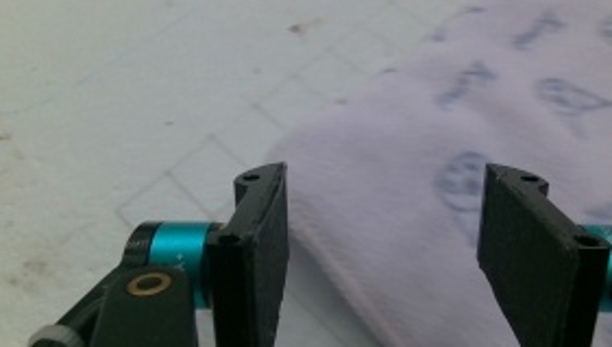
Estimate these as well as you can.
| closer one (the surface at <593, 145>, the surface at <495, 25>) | The surface at <593, 145>. |
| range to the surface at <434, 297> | 5.3 in. |
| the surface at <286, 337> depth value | 5.2 in. |
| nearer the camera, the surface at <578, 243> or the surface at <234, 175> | The surface at <578, 243>. |
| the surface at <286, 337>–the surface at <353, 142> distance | 2.7 in. |
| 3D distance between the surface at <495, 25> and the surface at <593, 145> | 2.6 in. |
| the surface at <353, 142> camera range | 6.4 in. |
